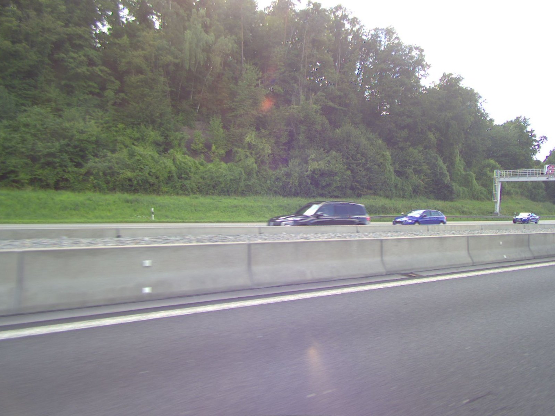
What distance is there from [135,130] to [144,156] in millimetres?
5371

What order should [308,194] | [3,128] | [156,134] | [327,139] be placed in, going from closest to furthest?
[3,128], [156,134], [308,194], [327,139]

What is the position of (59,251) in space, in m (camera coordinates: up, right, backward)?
(-0.62, -3.24, -5.26)

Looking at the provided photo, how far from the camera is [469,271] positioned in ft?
26.7

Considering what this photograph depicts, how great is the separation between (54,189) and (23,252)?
1369 inches

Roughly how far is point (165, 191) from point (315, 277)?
122ft

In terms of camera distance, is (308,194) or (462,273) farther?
(308,194)

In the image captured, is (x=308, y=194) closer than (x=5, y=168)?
No

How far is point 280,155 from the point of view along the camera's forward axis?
60157mm

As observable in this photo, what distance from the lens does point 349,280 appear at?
7.20 metres

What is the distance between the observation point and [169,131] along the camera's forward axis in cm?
4801

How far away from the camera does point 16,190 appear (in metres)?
31.3

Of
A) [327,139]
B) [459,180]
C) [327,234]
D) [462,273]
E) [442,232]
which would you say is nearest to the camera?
[462,273]

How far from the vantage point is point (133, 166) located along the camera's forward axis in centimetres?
3993

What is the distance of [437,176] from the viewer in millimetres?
69084

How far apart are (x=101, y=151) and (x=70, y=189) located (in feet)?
17.1

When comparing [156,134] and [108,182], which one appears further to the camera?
[156,134]

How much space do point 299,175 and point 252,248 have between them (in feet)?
147

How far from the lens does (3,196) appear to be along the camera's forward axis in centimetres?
2854

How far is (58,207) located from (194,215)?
10704 mm

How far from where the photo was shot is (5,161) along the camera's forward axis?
3395 centimetres

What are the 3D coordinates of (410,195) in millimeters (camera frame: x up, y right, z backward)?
(2425, 26051, -65699)

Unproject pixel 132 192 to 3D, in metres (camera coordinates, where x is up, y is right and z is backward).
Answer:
(1.69, -16.05, -38.86)
